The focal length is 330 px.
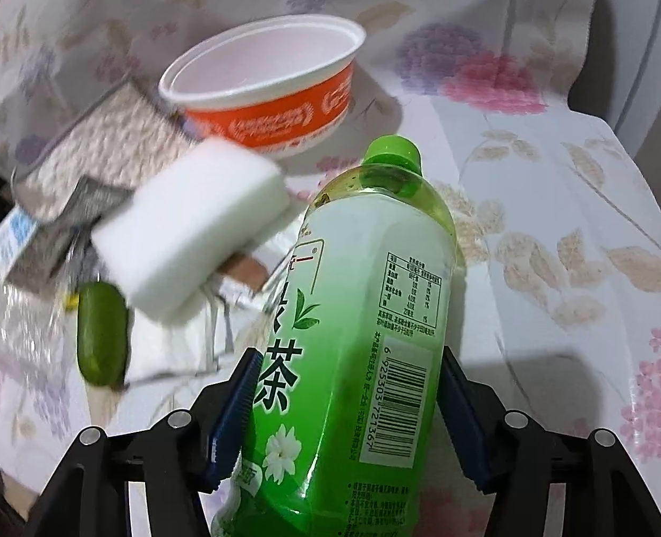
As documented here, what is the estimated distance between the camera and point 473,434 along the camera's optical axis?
7.0 cm

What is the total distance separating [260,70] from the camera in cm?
23.9

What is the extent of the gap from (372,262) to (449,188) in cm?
11.5

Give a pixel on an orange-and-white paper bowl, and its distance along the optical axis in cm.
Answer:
(268, 86), 15.2 cm

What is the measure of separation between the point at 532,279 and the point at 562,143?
0.420 ft

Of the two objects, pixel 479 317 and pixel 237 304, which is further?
pixel 237 304

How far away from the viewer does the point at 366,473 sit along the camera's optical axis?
72 millimetres

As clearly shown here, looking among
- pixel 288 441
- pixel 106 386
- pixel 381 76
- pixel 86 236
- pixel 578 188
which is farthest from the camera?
pixel 381 76

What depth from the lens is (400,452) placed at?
0.254 ft

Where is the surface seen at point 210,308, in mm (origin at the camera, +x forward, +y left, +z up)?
(158, 61, -20)

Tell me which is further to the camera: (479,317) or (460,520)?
(479,317)

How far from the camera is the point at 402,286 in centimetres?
9.6

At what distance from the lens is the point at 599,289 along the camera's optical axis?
0.417 feet

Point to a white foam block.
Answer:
[194, 229]

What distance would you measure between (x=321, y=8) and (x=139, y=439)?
0.295m

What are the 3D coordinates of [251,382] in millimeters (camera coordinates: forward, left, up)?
(94, 24, -35)

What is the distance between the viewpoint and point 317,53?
21.9cm

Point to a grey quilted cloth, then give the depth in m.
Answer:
[103,144], 0.177 m

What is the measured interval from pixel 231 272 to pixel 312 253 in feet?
0.237

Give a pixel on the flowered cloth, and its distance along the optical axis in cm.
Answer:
(581,240), 14.3 cm

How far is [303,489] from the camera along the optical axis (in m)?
0.067

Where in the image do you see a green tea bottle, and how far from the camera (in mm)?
[358, 346], 85 mm
